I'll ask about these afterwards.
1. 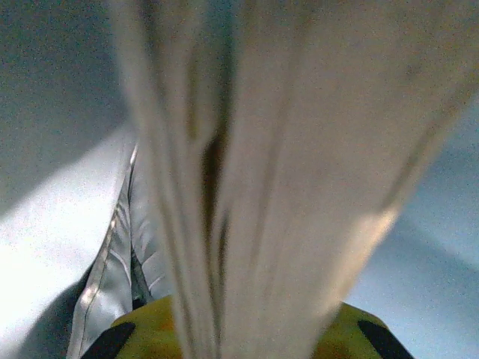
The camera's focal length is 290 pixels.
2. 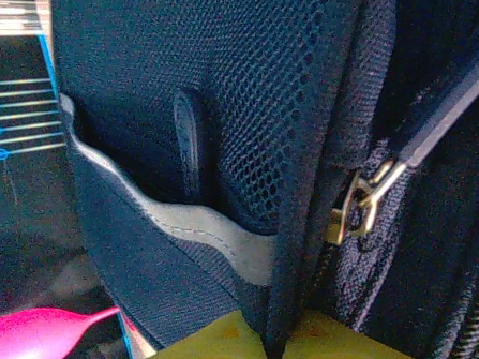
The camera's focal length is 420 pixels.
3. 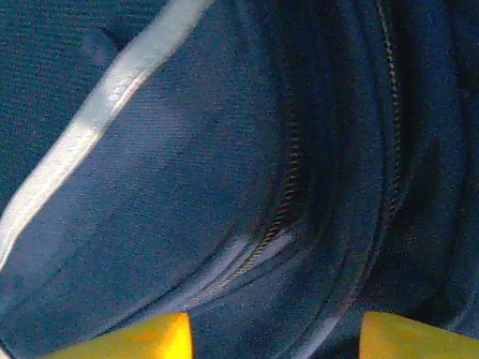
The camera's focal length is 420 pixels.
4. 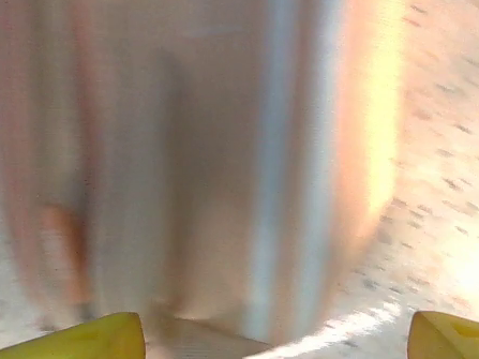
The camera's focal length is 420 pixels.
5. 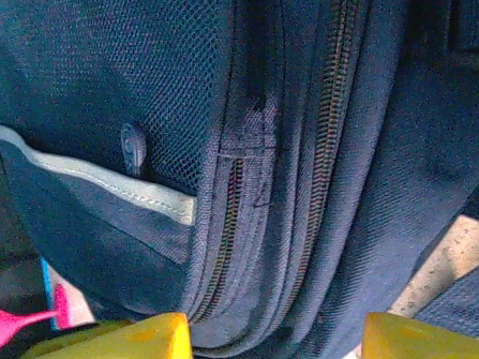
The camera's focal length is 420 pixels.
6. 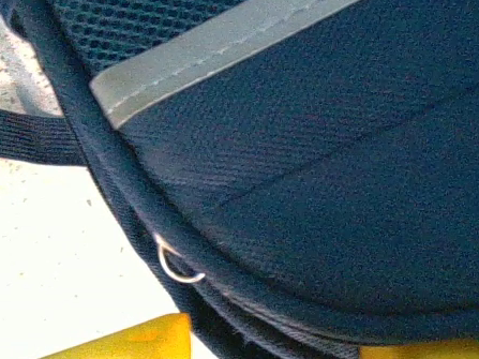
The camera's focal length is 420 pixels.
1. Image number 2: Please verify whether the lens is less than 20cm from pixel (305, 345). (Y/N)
Y
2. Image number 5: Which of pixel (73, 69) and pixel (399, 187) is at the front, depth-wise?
Pixel (399, 187)
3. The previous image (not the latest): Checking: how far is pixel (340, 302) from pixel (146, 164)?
7.9cm
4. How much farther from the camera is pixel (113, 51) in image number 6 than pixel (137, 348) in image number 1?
2.1cm
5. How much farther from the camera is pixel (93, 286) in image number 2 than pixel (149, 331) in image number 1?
62.6cm
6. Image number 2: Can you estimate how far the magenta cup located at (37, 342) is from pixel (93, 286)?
17.3cm
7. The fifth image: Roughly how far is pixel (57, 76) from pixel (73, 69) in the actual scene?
1.8cm
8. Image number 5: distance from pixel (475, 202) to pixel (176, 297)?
10.7cm
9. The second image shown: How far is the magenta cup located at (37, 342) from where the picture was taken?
51.5cm
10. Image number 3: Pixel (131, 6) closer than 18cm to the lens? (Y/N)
Y
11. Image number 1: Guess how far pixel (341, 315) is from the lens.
6.5cm
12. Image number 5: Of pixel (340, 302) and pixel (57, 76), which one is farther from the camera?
Pixel (57, 76)
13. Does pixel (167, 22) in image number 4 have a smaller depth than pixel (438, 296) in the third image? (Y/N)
N
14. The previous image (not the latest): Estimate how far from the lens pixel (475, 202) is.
13.6cm
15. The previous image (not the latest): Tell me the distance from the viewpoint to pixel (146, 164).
14.1cm
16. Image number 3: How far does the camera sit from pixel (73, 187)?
14.4cm
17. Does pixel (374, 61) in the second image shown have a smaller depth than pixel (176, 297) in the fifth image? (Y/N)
Y
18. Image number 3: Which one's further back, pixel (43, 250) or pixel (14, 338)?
Pixel (14, 338)
